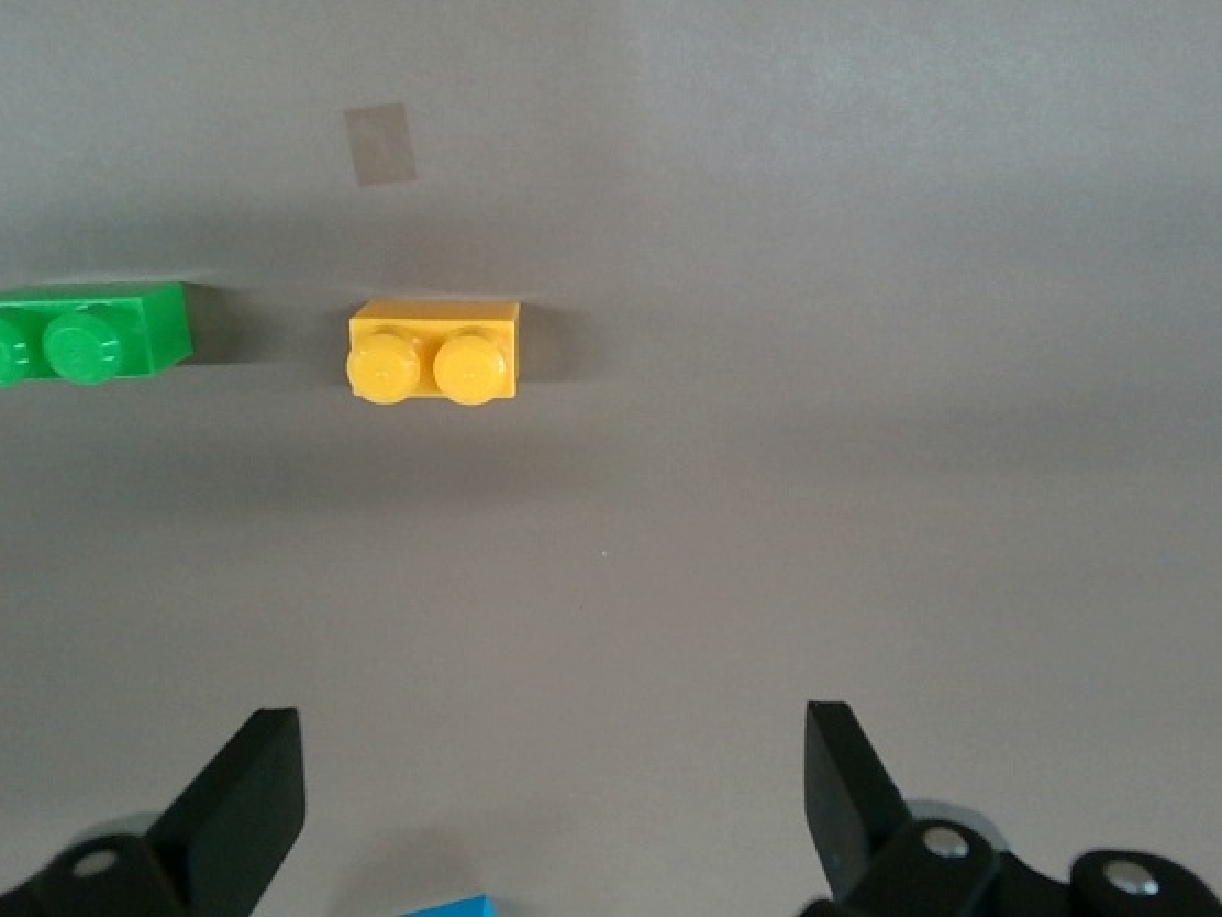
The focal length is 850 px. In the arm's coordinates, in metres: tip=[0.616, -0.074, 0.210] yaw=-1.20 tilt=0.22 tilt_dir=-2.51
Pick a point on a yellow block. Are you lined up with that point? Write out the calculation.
Yellow block: pixel (434, 348)
Spot straight below the gripper: (558, 394)
Gap right in the picture ≈ -0.046 m
Gap up in the picture ≈ 0.031 m
Picture right, in the arm's axes = (cos(yaw), sin(yaw)) = (cos(-1.20), sin(-1.20)) = (0.362, -0.932)
Picture up, in the arm's axes = (-sin(yaw), cos(yaw)) = (0.932, 0.362)
Move = gap right · picture right + gap up · picture up = -0.046 · (0.362, -0.932) + 0.031 · (0.932, 0.362) = (0.012, 0.054) m
Target = tip + move = (0.616, -0.074) + (0.012, 0.054) = (0.628, -0.020) m
Distance to move = √(0.012² + 0.054²) = 0.055 m
Lined up (within 0.02 m)? 0.055 ≥ 0.02, so no
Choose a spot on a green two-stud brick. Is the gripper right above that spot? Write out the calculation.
Green two-stud brick: pixel (75, 335)
Spot straight below the gripper: (558, 394)
Gap right in the picture ≈ -0.168 m
Gap up in the picture ≈ 0.044 m
Picture right, in the arm's axes = (cos(yaw), sin(yaw)) = (cos(-1.20), sin(-1.20)) = (0.362, -0.932)
Picture up, in the arm's axes = (-sin(yaw), cos(yaw)) = (0.932, 0.362)
Move = gap right · picture right + gap up · picture up = -0.168 · (0.362, -0.932) + 0.044 · (0.932, 0.362) = (-0.020, 0.173) m
Target = tip + move = (0.616, -0.074) + (-0.020, 0.173) = (0.596, 0.099) m
Distance to move = √((-0.020)² + 0.173²) = 0.174 m
Lined up (within 0.02 m)? 0.174 ≥ 0.02, so no
